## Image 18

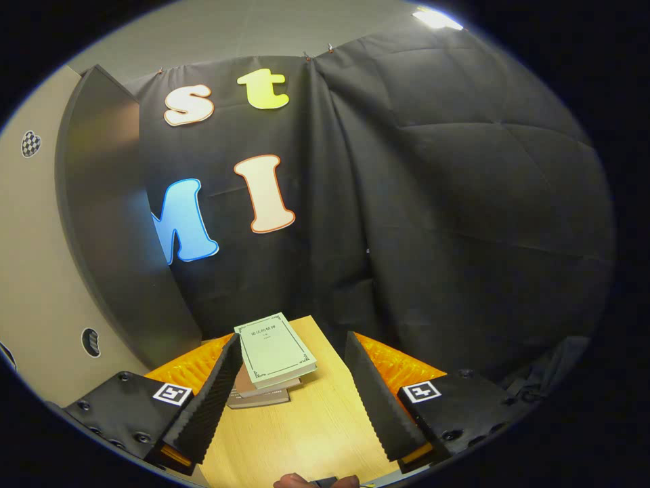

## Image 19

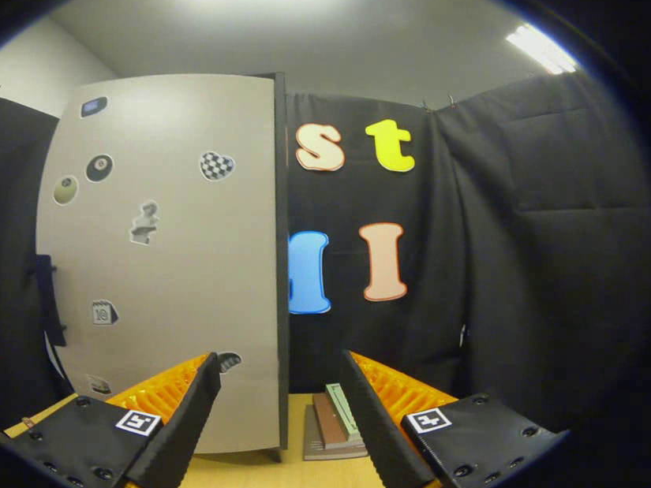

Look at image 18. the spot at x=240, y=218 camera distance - 0.65 m
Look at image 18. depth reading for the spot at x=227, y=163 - 0.60 m
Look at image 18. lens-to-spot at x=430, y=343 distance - 0.64 m
